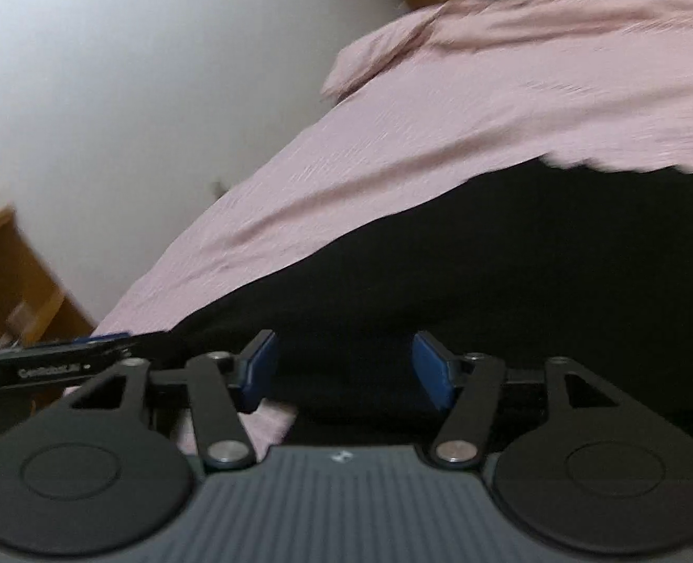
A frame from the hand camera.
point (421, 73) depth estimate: 76 centimetres
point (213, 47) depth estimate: 158 centimetres
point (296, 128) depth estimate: 202 centimetres
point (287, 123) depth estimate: 197 centimetres
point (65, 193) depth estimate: 119 centimetres
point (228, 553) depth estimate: 4 centimetres
